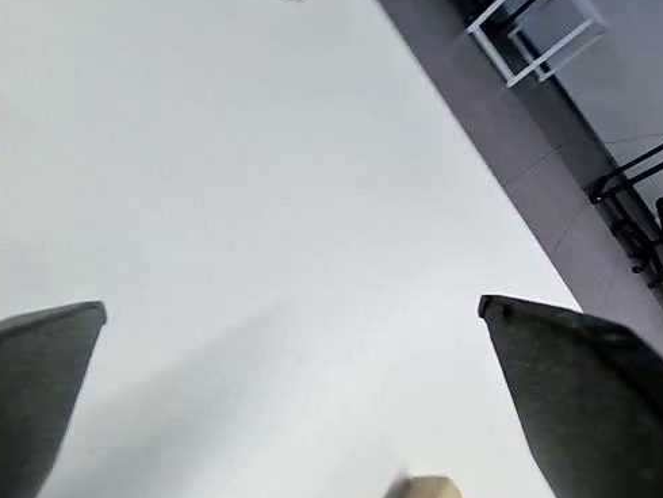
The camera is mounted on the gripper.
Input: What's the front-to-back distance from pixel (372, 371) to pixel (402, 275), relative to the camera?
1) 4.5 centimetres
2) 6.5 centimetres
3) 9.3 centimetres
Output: 1
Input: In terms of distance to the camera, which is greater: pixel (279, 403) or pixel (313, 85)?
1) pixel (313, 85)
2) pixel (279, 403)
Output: 1
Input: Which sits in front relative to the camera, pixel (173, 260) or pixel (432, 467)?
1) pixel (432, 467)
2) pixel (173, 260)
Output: 2
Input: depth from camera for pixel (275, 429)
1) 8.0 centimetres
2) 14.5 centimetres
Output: 2
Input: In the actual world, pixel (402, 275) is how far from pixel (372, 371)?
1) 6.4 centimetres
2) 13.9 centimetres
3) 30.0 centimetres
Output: 1
